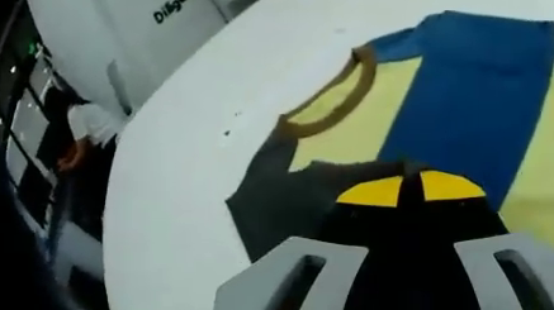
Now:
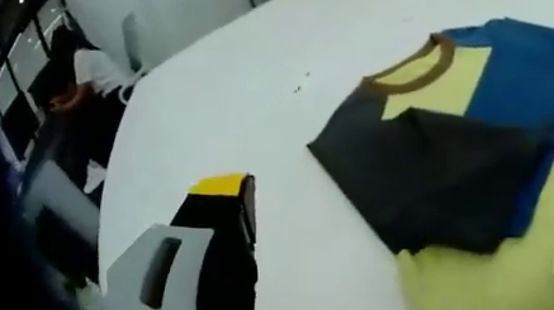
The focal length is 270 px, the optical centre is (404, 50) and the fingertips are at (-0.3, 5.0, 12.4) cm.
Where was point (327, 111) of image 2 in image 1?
[247, 160]
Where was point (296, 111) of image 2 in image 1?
[224, 160]
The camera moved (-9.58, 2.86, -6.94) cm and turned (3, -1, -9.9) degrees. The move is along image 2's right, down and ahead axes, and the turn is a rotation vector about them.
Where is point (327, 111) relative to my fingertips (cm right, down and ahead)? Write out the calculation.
Match in image 1: (247, 160)
Lens distortion: too large to triangulate
Depth by eye: about 31.1 cm
Right of the camera: about -9.3 cm
Down from the camera: about 7.5 cm
From the fingertips = (right, down, depth) - fingertips = (-9.3, 7.5, 31.1) - (-0.3, 5.0, 12.4) = (-9.0, 2.5, 18.7) cm
Would closing now pinch that exact spot? no
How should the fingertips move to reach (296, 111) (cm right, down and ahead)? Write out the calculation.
Match in image 1: (224, 160)
Lens distortion: too large to triangulate
Depth by eye: about 32.1 cm
Right of the camera: about -14.0 cm
Down from the camera: about 8.0 cm
From the fingertips = (right, down, depth) - fingertips = (-14.0, 8.0, 32.1) - (-0.3, 5.0, 12.4) = (-13.7, 3.0, 19.7) cm
Would closing now pinch that exact spot? no
